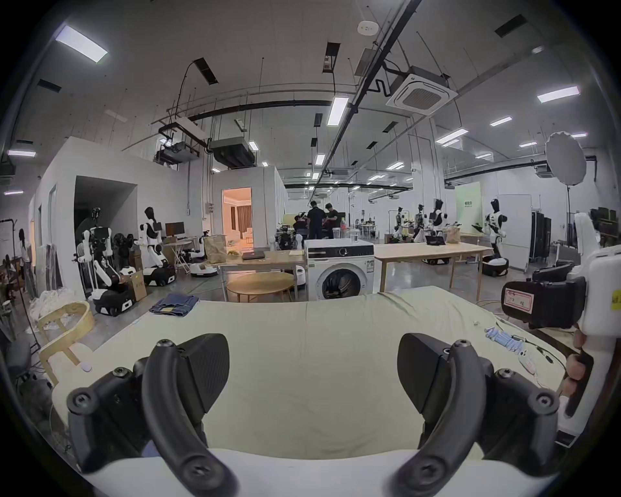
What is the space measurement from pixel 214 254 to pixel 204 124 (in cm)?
566.8

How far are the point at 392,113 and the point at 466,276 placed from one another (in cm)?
602.5

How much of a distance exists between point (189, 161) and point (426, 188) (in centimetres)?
830.5

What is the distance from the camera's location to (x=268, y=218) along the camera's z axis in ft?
20.524

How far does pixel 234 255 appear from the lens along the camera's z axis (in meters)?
1.765

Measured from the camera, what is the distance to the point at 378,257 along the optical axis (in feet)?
4.985

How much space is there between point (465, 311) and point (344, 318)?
69.7cm

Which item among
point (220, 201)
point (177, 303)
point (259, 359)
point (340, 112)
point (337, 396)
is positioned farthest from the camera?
point (220, 201)

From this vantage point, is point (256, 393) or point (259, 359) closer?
point (256, 393)

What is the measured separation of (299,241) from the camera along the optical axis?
288.9 cm

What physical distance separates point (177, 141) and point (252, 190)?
10.102ft

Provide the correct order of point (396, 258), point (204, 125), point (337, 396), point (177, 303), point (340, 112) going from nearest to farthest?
point (337, 396) < point (177, 303) < point (396, 258) < point (340, 112) < point (204, 125)

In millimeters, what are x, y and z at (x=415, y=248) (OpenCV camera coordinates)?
(1187, -12, 1881)

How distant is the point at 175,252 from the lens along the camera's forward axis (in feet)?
12.054

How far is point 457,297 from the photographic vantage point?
3.013 ft

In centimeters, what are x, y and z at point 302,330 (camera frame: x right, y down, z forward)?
(-3.9, 36.9, 78.6)

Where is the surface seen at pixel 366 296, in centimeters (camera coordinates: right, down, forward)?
(36.0, 30.3, 112.6)

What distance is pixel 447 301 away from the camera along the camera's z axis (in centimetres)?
88.5

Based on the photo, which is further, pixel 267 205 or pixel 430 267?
pixel 267 205

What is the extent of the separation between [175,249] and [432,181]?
27.175ft

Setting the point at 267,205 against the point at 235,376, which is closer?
the point at 235,376

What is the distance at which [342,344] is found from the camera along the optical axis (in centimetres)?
66.3

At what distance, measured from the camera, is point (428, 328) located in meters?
0.680
